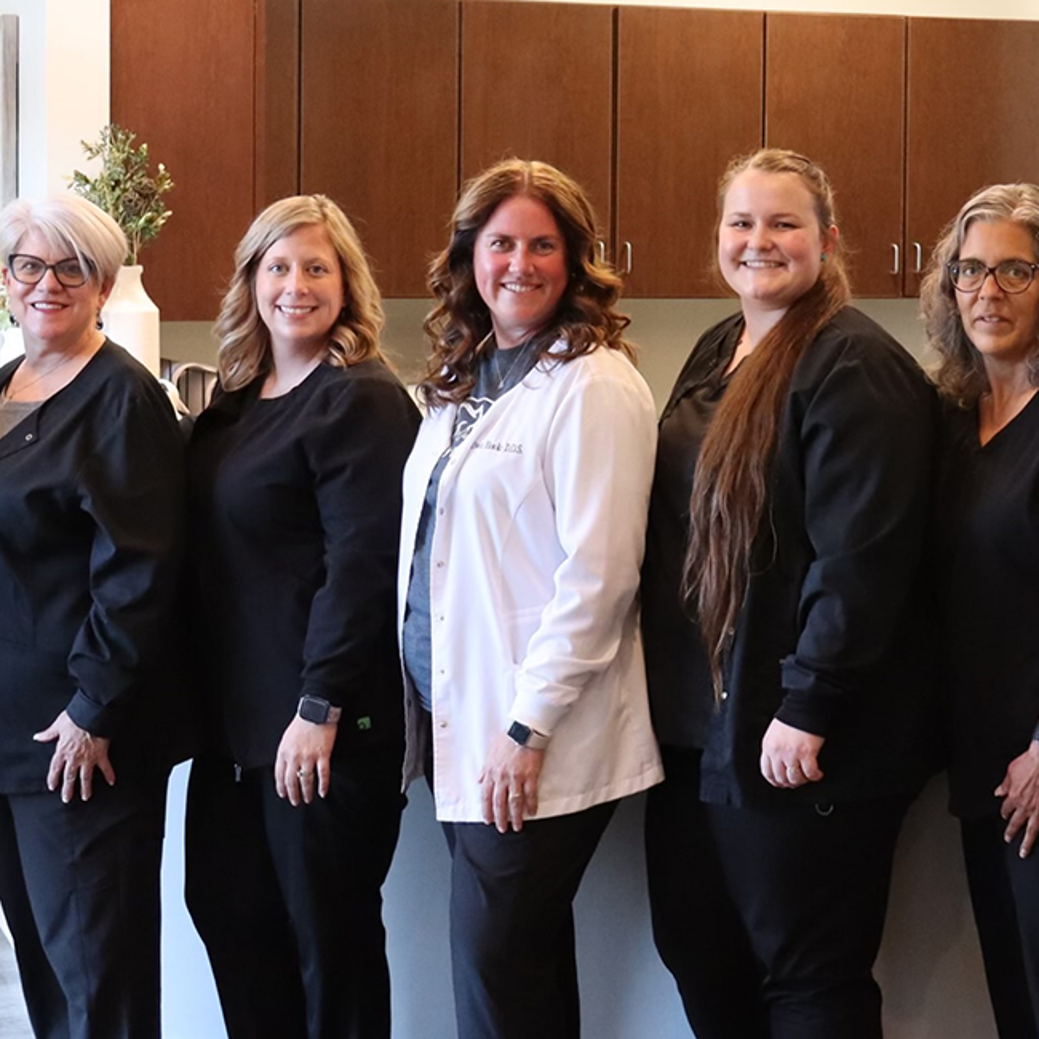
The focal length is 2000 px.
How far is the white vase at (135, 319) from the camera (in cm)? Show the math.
Opposite edges: (143, 266), (146, 368)
Real span ≈ 21.2 cm
Apparent span = √((146 - 143)² + (368 - 266)²) = 102 px
Distance from the camera = focal length · real span / apparent span = 2000 · 21.2 / 102 = 415.7 cm
